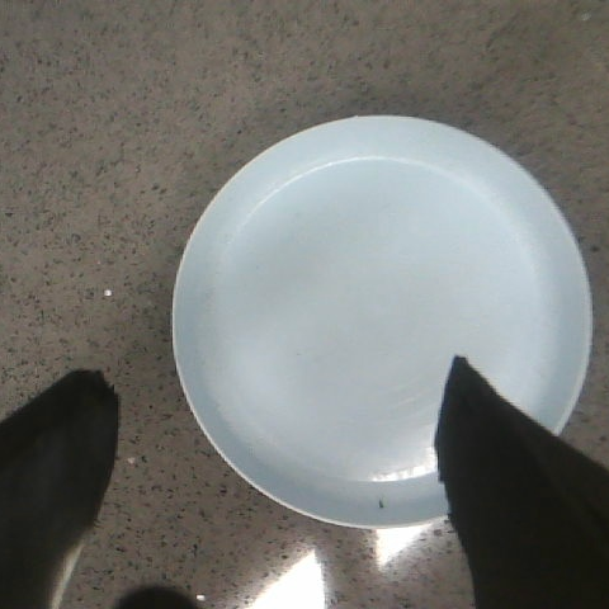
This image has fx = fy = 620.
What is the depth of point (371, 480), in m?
0.278
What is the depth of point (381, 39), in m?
0.320
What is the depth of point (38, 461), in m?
0.087
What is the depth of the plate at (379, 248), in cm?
27.4
